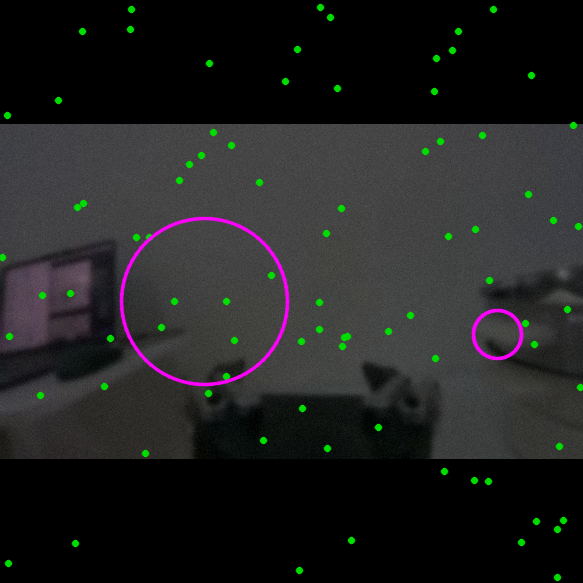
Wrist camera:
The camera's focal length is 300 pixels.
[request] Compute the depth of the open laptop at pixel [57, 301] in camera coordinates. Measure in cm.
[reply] 74.4 centimeters.
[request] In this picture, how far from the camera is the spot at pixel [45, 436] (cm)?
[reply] 93.5 centimeters.
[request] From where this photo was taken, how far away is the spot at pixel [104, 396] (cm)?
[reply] 87.6 centimeters.
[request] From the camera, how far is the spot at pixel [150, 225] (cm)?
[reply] 79.9 centimeters.
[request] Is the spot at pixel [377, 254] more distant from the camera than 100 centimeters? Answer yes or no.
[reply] No.
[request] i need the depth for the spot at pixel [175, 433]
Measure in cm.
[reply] 85.1 centimeters.
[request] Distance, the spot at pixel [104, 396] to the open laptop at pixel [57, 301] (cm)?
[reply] 31.4 centimeters.
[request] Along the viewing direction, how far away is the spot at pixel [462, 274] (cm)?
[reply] 65.6 centimeters.
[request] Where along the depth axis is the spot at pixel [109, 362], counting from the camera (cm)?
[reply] 49.7 centimeters.
